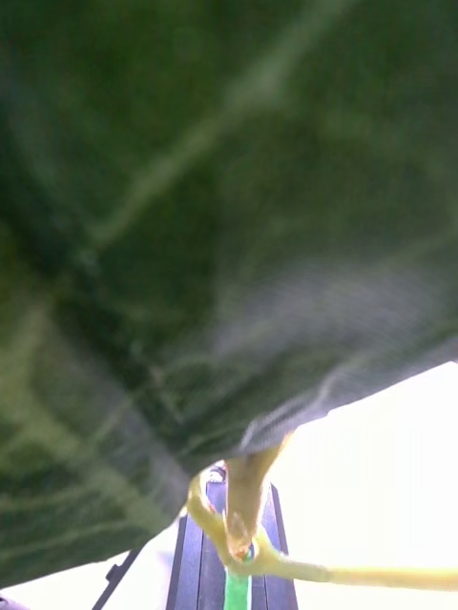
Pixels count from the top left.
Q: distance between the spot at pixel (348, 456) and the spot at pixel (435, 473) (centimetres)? 10.0 centimetres.
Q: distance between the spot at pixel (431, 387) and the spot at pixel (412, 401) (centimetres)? 4.1 centimetres.
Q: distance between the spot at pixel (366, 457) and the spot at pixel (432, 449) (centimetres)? 8.3 centimetres.
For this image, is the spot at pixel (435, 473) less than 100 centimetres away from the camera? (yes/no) Yes.
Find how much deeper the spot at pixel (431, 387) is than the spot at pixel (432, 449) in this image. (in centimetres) 7.5 centimetres.
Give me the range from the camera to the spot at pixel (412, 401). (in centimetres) 53.3 centimetres.
